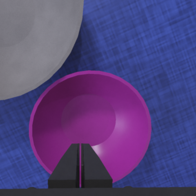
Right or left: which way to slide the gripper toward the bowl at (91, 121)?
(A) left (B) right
(B) right
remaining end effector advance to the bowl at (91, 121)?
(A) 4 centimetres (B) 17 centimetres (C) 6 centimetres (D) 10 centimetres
(D) 10 centimetres
